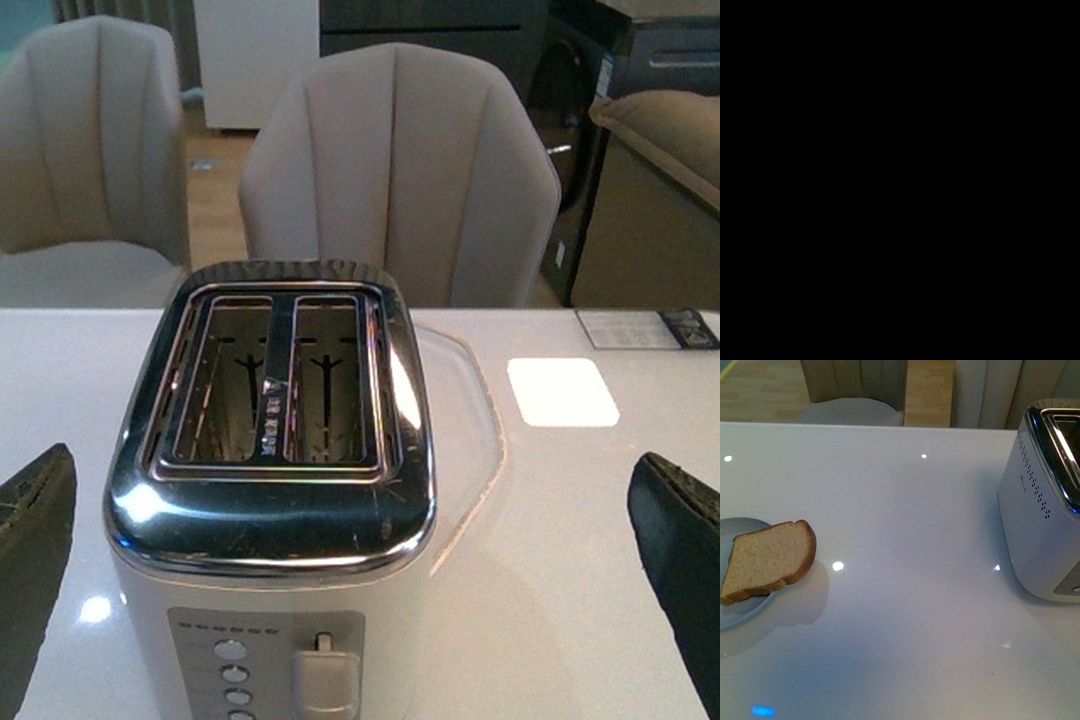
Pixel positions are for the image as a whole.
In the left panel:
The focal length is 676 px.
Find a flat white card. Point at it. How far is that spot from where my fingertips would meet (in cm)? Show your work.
Where the fingertips would meet: at (348, 473), depth: about 10.0 cm
Flat white card: at (562, 391), depth: about 65.0 cm
Ahead = object depth - fingertip depth = 65.0 - 10.0 = 55.0 cm
Right of the fingertips: about 25.0 cm
Down from the fingertips: about 4.4 cm
Total distance = sqrt(ahead^2 + right^2 + down^2) = sqrt(55.0^2 + 25.0^2 + 4.4^2) = 60.6 cm
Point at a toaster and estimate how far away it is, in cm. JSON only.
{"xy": [271, 486], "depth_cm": 29.4}
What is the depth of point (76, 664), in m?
0.430
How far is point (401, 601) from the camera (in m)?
0.286
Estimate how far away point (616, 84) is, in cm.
174.8
